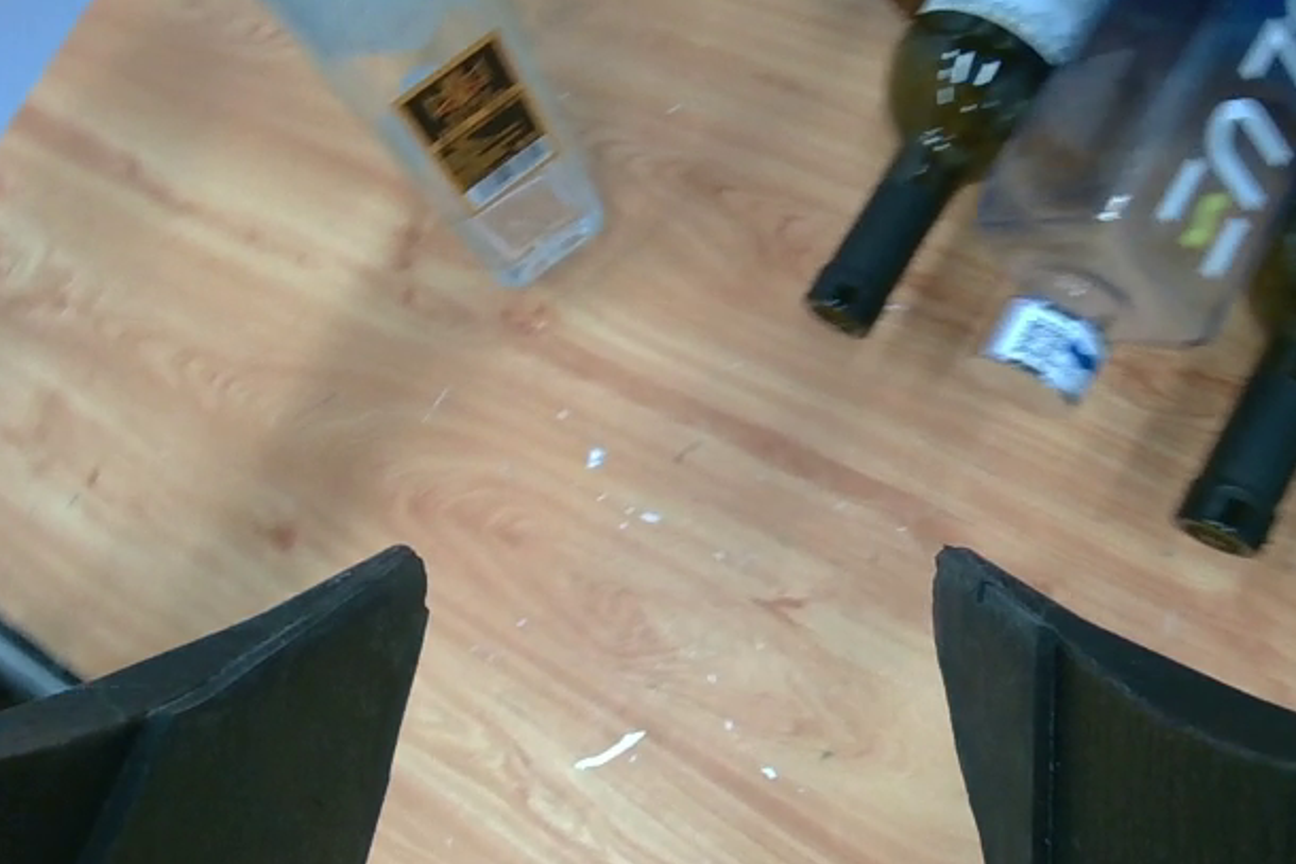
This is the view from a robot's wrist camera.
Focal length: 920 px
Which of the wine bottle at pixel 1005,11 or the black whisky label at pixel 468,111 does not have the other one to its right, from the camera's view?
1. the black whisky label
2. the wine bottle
2
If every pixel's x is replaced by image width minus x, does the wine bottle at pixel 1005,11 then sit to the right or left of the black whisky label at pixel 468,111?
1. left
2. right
1
